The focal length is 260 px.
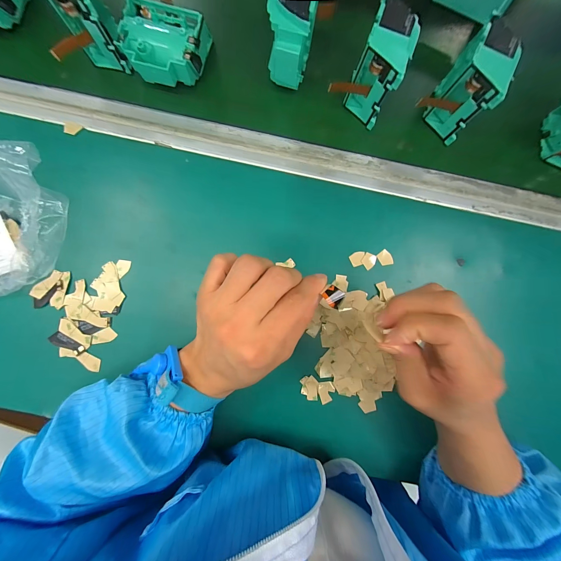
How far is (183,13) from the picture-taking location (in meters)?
0.257

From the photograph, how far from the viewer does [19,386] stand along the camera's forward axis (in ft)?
1.111

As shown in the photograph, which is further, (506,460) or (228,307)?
(506,460)

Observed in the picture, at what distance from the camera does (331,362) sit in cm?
27.4

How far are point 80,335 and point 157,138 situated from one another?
223 millimetres

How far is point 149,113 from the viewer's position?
0.282 m

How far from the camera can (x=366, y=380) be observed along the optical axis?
0.271 m

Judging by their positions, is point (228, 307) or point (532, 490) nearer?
point (228, 307)

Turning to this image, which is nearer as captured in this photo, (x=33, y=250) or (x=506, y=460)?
(x=506, y=460)

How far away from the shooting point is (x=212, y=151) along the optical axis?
280mm

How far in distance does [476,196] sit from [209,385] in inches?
13.29

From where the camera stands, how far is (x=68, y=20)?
241mm

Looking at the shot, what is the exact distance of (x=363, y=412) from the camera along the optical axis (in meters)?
0.273

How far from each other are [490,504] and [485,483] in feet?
0.050

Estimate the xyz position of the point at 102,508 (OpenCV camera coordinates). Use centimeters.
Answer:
(-13.7, 17.6, 19.2)

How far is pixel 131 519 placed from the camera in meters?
0.190

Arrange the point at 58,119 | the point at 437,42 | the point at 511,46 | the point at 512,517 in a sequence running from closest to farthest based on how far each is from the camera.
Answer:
1. the point at 512,517
2. the point at 511,46
3. the point at 58,119
4. the point at 437,42

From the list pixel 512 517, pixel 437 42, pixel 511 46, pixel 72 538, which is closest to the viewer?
pixel 72 538

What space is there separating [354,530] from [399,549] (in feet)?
0.155

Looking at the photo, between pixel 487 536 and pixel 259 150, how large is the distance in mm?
401

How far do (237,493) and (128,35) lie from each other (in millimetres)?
413

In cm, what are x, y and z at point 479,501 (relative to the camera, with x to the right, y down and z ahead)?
(16.6, 18.5, 21.7)

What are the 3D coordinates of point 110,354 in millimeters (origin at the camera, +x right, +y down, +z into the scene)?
(-176, 77, 261)
